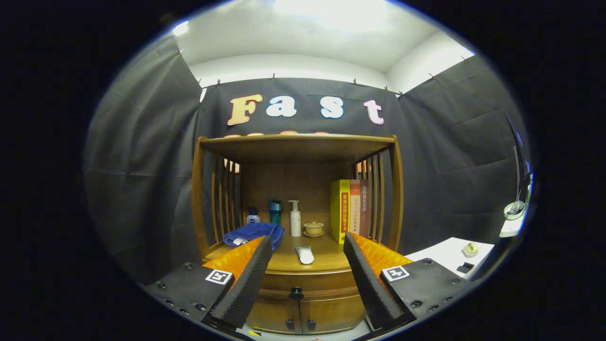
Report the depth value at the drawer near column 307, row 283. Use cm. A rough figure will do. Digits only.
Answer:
36
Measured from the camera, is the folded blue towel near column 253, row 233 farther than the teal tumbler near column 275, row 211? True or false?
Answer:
false
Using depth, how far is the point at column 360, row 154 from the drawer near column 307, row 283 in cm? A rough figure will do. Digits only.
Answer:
57
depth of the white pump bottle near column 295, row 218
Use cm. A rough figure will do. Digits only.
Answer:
73
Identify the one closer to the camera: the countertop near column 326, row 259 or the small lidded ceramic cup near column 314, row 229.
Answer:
countertop
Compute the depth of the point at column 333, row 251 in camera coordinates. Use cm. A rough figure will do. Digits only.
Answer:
52
